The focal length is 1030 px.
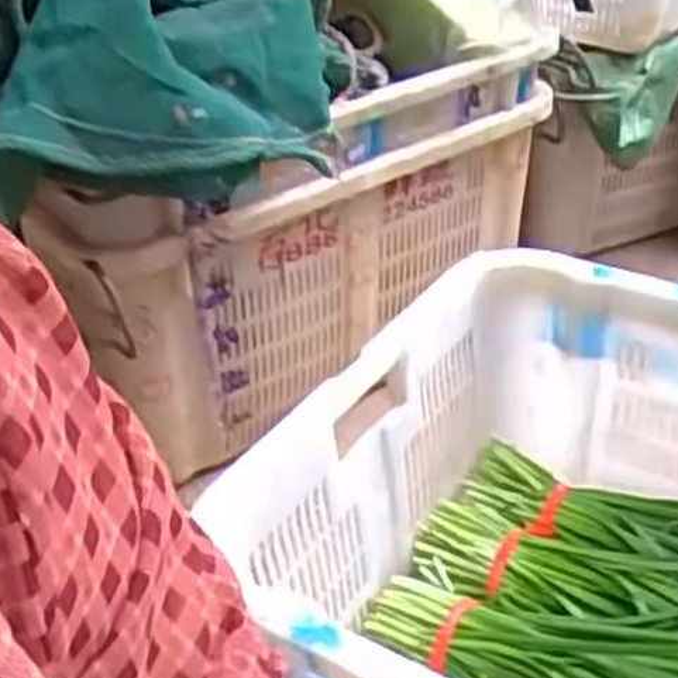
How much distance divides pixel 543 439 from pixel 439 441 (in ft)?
0.400

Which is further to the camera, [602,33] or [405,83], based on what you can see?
[602,33]

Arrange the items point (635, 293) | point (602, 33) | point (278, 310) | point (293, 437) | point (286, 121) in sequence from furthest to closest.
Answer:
point (602, 33)
point (278, 310)
point (286, 121)
point (635, 293)
point (293, 437)

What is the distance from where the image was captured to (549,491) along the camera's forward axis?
3.199 ft

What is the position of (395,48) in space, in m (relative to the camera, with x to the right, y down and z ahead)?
(0.076, -0.393, 1.388)

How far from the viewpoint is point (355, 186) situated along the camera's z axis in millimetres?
1186

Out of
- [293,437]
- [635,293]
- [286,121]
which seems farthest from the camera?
[286,121]

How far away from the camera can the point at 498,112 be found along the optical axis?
130.0 centimetres

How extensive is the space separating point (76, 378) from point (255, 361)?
0.955 metres

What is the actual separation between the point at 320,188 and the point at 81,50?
0.304 meters

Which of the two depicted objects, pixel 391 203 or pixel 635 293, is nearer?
pixel 635 293

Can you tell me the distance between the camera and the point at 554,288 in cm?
91.6

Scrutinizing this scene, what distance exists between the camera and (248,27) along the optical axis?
3.435 ft

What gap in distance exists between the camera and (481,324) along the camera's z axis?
97.1 centimetres

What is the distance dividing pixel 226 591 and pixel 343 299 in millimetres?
936

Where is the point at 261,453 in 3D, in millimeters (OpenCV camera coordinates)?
(-55, 81, 728)

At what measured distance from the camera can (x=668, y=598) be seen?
80.8 centimetres

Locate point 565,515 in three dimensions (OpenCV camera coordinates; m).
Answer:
(0.208, 0.161, 0.943)

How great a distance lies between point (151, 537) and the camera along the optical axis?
315mm

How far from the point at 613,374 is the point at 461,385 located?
0.140m

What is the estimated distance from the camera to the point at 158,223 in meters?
1.063

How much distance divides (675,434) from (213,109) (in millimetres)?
513

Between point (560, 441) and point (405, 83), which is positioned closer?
point (560, 441)
